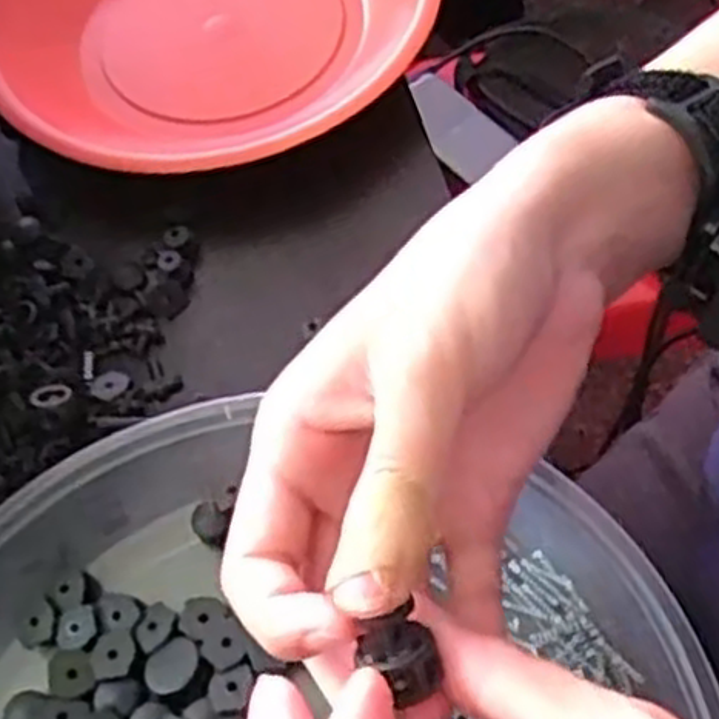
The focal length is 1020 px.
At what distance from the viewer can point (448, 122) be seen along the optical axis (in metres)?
0.725

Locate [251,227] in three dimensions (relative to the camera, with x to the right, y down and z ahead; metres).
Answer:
(-0.043, -0.055, 0.415)

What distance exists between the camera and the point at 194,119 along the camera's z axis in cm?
43.2

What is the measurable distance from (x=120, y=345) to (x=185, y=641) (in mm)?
114

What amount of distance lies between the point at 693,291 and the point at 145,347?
19.4 centimetres

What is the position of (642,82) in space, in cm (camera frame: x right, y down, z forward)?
(8.9, -8.7, 30.6)

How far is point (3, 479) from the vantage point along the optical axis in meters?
0.358

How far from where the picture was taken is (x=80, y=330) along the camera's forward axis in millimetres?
383

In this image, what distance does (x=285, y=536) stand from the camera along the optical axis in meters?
0.245

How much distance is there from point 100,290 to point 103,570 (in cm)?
10.6

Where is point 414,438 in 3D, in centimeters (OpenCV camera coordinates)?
(1.2, 1.6, 22.2)

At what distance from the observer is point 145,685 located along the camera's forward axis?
31.2 cm

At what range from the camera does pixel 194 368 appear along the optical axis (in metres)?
0.377

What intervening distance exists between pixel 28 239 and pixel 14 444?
0.290 ft

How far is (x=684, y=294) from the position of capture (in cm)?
31.5

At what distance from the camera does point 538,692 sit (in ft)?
0.676
